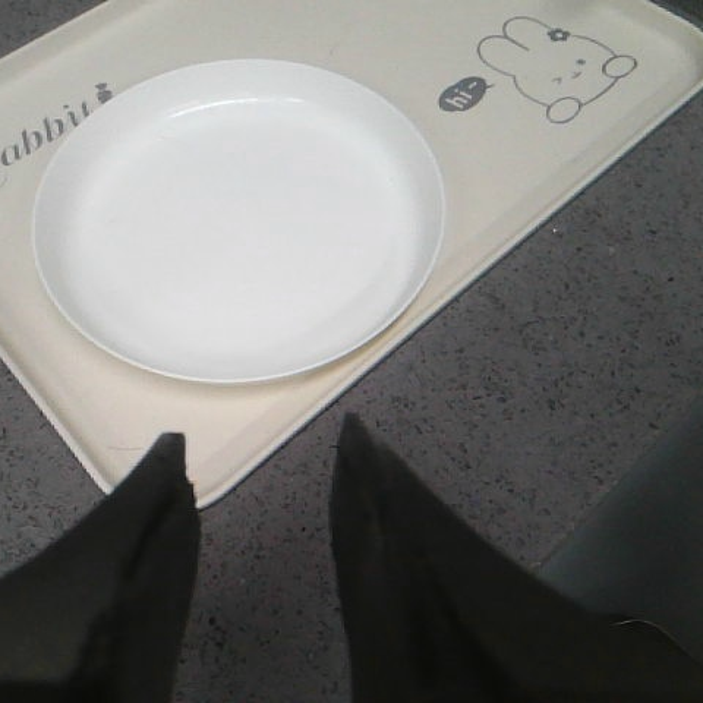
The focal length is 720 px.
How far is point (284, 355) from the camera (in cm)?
30.1
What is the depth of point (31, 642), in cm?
6.3
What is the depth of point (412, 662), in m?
0.081
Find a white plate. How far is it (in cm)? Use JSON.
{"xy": [237, 218], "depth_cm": 34.0}
